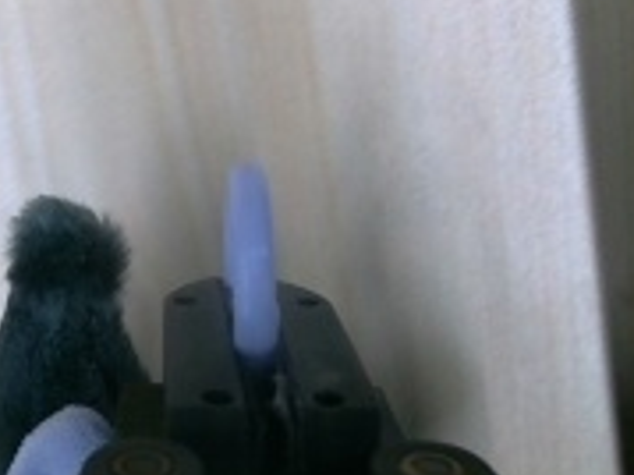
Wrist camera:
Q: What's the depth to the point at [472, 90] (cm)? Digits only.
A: 12.2
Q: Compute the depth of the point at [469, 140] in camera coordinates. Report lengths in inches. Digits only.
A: 4.8
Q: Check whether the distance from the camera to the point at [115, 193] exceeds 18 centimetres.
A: nope
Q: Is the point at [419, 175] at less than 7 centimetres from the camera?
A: nope
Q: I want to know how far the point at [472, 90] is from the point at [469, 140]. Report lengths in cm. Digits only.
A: 0.7
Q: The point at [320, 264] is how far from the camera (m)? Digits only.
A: 0.127
